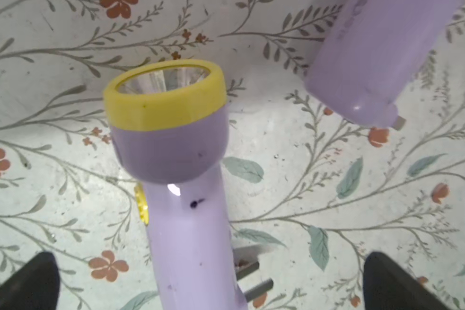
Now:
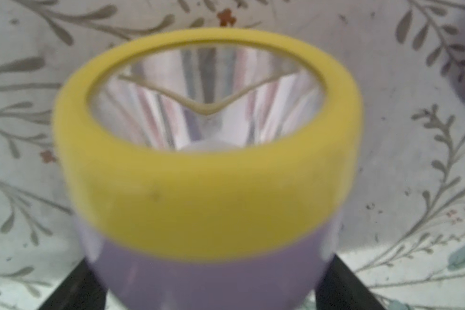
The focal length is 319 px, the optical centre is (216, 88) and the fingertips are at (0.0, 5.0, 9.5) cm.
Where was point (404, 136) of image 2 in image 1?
[284, 110]
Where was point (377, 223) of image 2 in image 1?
[283, 167]
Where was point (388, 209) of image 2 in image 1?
[287, 157]
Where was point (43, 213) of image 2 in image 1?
[84, 179]
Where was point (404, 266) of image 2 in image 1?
[309, 198]
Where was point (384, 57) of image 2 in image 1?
[260, 67]
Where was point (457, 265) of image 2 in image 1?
[343, 194]
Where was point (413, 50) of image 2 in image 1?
[275, 62]
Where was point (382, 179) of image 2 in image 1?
[279, 138]
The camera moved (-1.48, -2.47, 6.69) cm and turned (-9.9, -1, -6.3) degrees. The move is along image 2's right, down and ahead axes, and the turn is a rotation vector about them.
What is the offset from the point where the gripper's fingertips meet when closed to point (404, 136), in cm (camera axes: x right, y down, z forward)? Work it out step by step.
In image 1: (284, 110)
Lens distortion: small
With the camera's turn undone = (284, 110) rotated by (9.9, 1, 6.3) degrees = (290, 63)
Shift in x = 290 - 404 = -114 px
Pixels from centre = 290 - 216 = 74 px
Depth = (focal length * move right - pixels from centre * move ahead) / shift = (319 * (-1.48) - 74 * 6.69) / (-114) = (-472.12 - 495.06) / (-114) = -967.18 / (-114) = 8.5 cm
Right of the camera = (x - centre x) * depth / focal length = (404 - 216) * 8.5 / 319 = 5.0 cm
Down from the camera = (y - centre y) * depth / focal length = (136 - 88) * 8.5 / 319 = 1.3 cm
From the fingertips = (right, down, depth) - fingertips = (5.0, 1.3, 8.5) - (0.0, 5.0, 9.5) = (5.0, -3.7, -1.0) cm
Between the fingers? no
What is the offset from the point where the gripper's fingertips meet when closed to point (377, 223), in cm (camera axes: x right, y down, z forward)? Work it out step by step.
In image 1: (283, 167)
Lens distortion: small
With the camera's turn undone = (283, 167) rotated by (9.9, 1, 6.3) degrees = (281, 118)
Shift in y = 118 - 223 = -105 px
Pixels from centre = 118 - 88 = 30 px
Depth = (focal length * move down - pixels from centre * move ahead) / shift = (319 * (-2.47) - 30 * 6.69) / (-105) = (-787.93 - 200.7) / (-105) = -988.63 / (-105) = 9.4 cm
Right of the camera ≈ 4.8 cm
Down from the camera ≈ 3.8 cm
From the fingertips = (right, down, depth) - fingertips = (4.8, 3.8, 9.4) - (0.0, 5.0, 9.5) = (4.8, -1.2, -0.1) cm
Between the fingers? maybe
